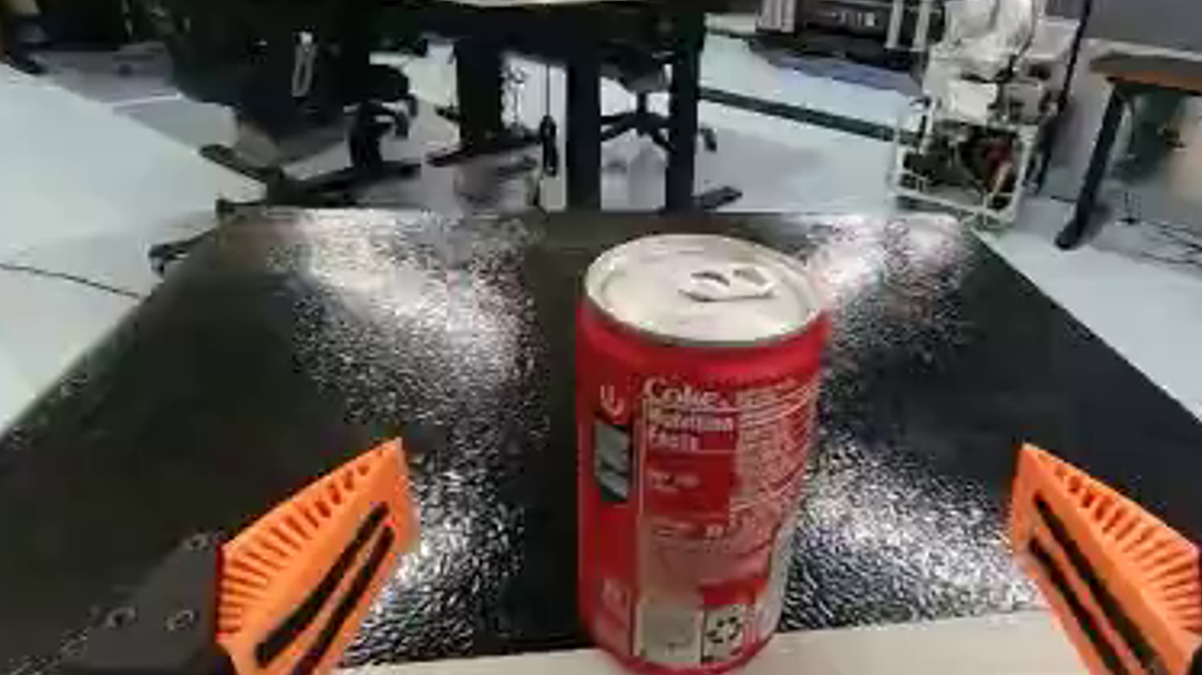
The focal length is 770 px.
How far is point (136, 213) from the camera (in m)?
2.414
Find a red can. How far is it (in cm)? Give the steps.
Location: (702, 467)
Edges: (576, 458), (808, 458)
Size in the image = 808 - 576 = 232 px
Real size ≈ 5.4 cm
Depth = focal length × real size / size in the image = 770 × 5.4 / 232 = 17.9 cm
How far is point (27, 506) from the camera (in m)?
0.245
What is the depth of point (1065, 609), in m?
0.158
